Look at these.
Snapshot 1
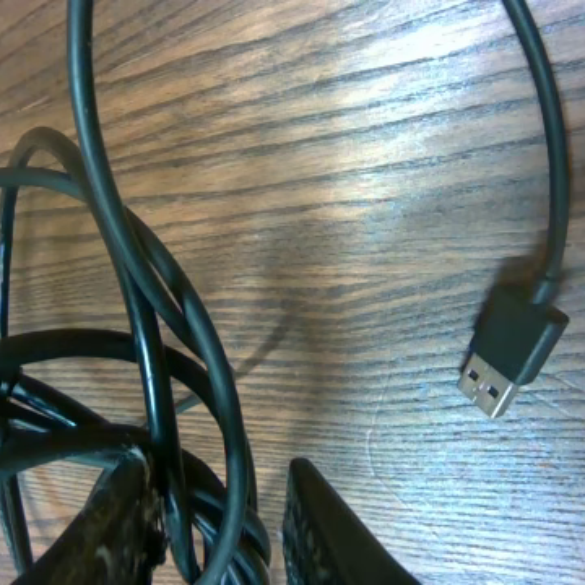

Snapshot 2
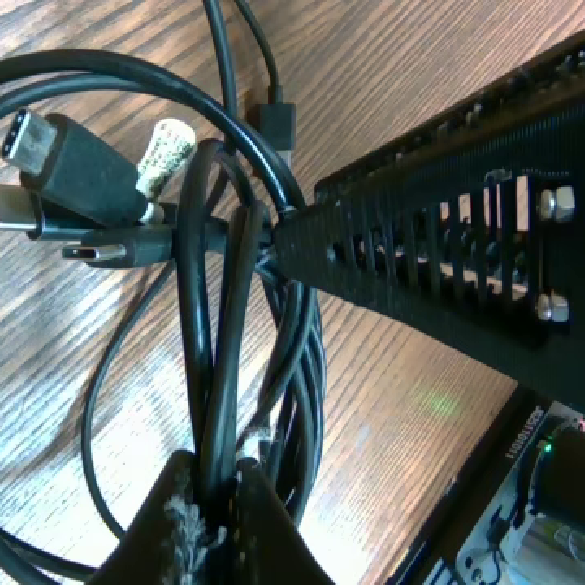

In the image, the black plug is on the left.
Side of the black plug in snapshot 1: right.
